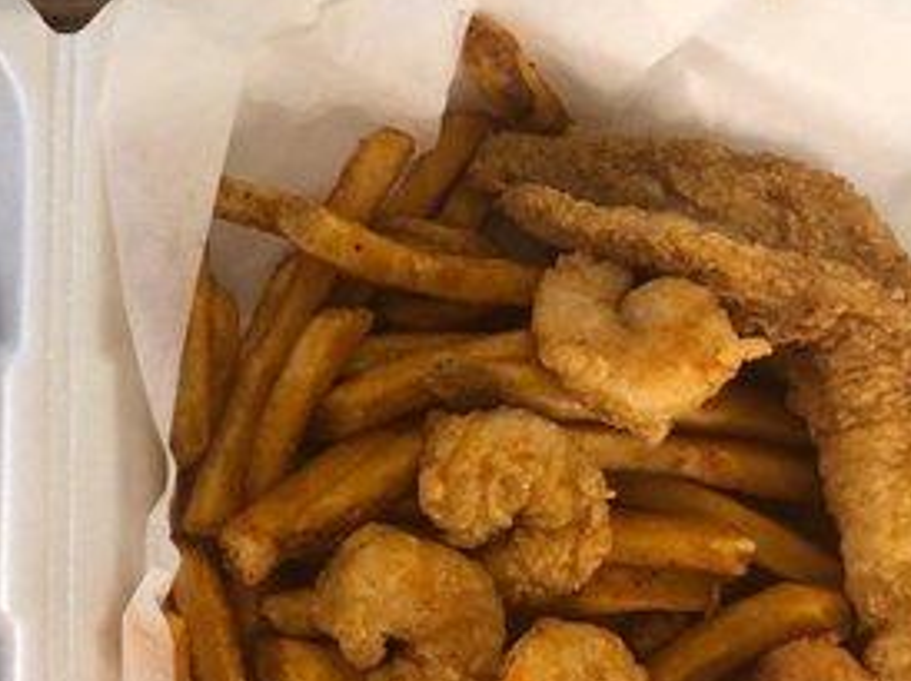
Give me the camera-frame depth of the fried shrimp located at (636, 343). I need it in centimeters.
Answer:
Approximately 58.9 centimeters.
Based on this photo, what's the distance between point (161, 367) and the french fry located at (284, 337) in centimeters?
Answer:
Approximately 2.9 centimeters.
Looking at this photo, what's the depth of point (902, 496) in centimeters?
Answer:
Approximately 59.4 centimeters.
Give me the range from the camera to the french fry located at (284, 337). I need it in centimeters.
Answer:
Approximately 62.1 centimeters.
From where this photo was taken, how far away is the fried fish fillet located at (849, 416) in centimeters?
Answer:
Approximately 60.1 centimeters.
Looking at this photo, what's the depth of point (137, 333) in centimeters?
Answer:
Approximately 60.8 centimeters.
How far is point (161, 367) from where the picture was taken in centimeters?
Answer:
Approximately 60.9 centimeters.
